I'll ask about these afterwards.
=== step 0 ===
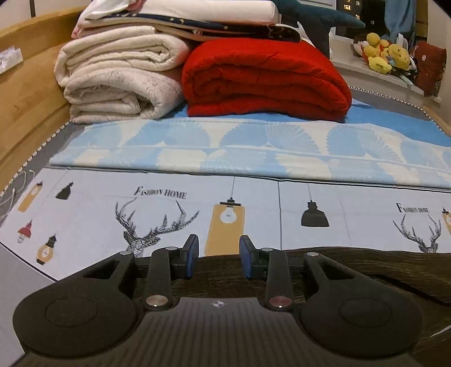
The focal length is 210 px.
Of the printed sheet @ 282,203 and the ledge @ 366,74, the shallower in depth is the printed sheet.
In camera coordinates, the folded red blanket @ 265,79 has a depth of 0.564 meters.
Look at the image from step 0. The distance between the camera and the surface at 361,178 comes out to 0.435 meters.
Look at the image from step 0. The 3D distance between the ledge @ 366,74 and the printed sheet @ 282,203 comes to 1.080 meters.
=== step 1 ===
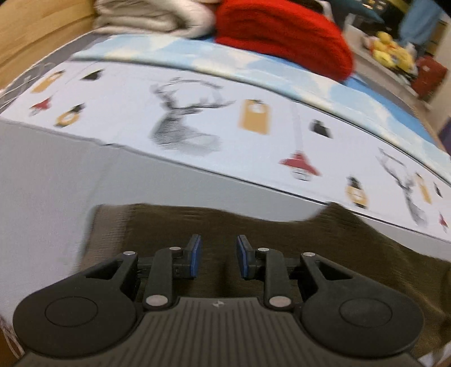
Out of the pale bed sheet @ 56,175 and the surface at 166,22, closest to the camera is the pale bed sheet @ 56,175.
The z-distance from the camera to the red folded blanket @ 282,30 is 0.577 meters.
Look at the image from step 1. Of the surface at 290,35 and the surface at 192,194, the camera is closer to the surface at 192,194.
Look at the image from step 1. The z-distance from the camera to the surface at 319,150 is 0.409 meters.
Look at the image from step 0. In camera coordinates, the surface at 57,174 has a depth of 0.533 meters.
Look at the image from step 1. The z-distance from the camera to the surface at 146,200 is 0.275 meters.
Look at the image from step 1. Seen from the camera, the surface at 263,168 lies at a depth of 0.347 meters.
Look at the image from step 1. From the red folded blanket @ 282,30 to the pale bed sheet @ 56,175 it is 0.794 meters.
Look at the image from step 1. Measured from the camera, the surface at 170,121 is 0.376 meters away.
